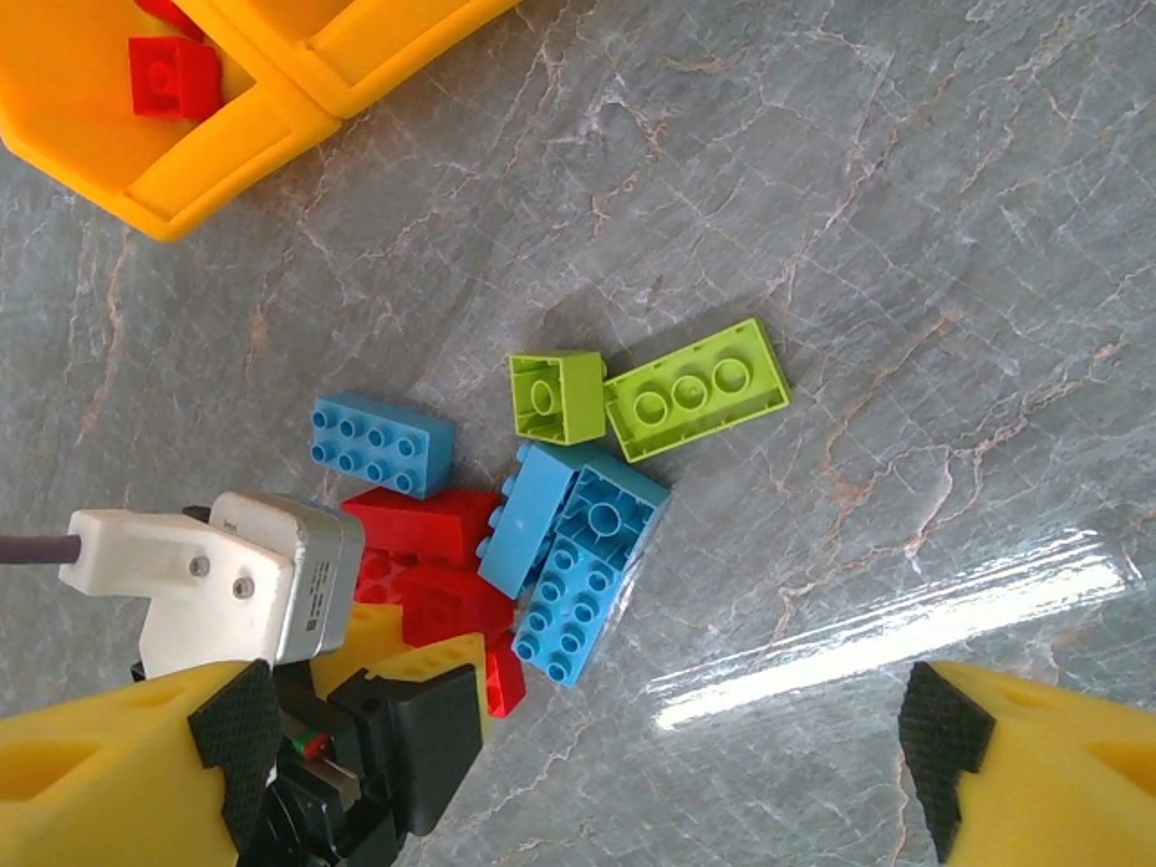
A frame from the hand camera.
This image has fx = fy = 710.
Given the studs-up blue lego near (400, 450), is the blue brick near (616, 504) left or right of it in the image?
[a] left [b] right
[b]
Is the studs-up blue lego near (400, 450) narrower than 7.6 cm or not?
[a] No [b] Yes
[b]
